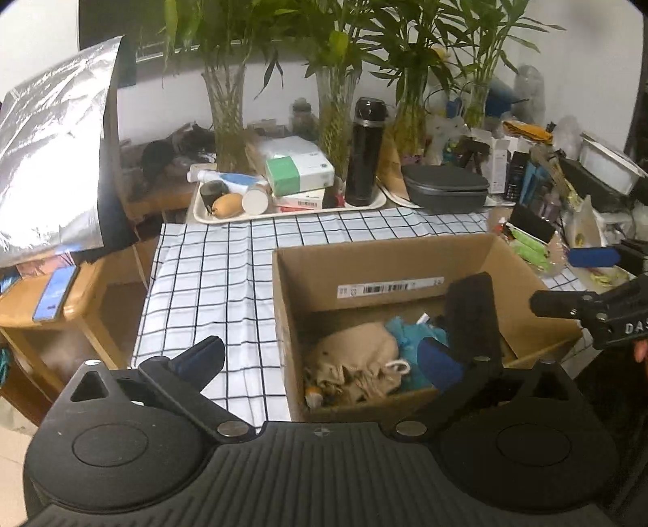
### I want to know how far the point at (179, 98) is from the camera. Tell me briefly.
Maybe 37.1 in.

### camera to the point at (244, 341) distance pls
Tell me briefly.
Maybe 14.7 in.

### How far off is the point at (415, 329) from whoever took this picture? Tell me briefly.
11.5 in or so.

